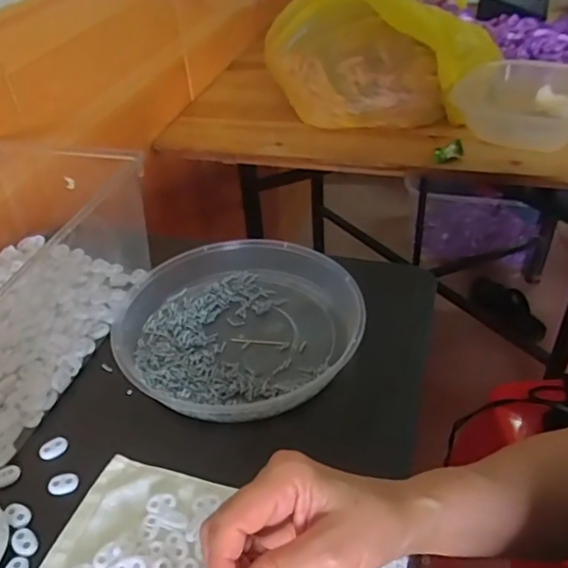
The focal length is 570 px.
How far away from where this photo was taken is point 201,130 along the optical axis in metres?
1.026

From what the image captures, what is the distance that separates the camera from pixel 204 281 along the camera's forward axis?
0.626 m

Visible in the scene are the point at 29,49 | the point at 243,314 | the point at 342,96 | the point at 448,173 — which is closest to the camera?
the point at 243,314

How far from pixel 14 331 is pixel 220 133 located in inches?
23.16

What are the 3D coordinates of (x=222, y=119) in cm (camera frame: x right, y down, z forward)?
(-11.4, -30.5, 105.1)

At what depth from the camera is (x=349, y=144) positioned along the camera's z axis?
3.037ft

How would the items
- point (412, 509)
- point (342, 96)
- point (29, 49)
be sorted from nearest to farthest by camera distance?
1. point (412, 509)
2. point (29, 49)
3. point (342, 96)

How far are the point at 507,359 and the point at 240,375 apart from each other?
126.4 centimetres

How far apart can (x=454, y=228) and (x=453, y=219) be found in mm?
41

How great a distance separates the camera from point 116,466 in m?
0.448

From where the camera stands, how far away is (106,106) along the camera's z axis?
0.896m

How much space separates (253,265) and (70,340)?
21.1cm

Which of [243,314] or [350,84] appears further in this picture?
[350,84]

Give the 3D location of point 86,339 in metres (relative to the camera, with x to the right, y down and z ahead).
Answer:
(-0.198, 0.055, 0.557)

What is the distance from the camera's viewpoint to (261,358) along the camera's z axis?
0.535 m

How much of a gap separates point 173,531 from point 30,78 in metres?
0.570

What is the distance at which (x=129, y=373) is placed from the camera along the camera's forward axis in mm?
494

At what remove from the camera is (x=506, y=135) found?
33.77 inches

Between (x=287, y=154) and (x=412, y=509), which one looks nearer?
(x=412, y=509)

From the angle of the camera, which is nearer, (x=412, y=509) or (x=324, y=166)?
(x=412, y=509)

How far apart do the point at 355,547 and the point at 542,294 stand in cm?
162.0

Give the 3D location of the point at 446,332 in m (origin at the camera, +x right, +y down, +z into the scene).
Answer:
(0.460, 0.138, 1.630)

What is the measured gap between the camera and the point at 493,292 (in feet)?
5.369
